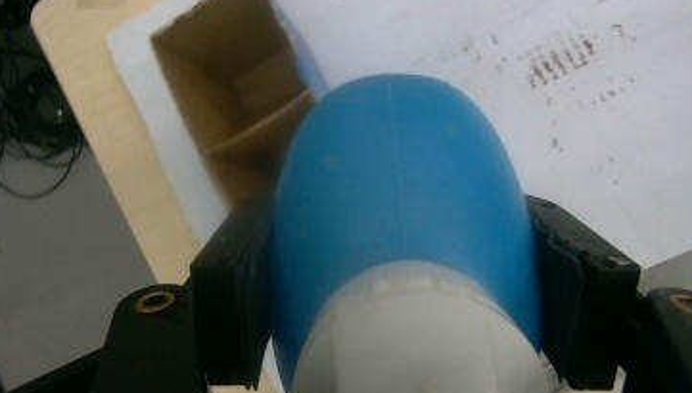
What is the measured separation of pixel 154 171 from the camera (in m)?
0.52

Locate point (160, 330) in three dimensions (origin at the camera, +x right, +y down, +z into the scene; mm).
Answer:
(-29, 21, 65)

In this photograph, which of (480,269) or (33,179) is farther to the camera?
(33,179)

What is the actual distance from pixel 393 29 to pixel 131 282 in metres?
1.16

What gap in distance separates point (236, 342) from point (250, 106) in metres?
0.43

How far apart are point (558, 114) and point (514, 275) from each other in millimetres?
411

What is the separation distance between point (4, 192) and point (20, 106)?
0.944 feet

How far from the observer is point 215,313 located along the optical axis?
0.249 feet

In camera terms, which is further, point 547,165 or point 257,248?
point 547,165

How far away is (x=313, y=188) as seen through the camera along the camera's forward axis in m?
0.09

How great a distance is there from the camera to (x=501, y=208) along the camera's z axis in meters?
0.09

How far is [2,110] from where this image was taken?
4.057ft

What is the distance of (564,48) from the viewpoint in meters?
0.43

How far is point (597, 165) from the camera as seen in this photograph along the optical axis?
43.2cm

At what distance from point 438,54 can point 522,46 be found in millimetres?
88

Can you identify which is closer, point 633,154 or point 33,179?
point 633,154

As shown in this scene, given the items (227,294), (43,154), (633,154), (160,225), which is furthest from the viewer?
(43,154)

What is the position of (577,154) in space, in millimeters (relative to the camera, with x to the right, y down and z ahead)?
(246, -45, 433)

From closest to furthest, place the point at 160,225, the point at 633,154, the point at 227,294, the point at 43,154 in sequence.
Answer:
the point at 227,294 < the point at 633,154 < the point at 160,225 < the point at 43,154

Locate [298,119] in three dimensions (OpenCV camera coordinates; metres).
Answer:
(-0.038, -0.062, 0.335)

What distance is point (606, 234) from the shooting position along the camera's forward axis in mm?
437

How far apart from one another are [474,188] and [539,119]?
40.2 centimetres

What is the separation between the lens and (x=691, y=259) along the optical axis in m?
0.54
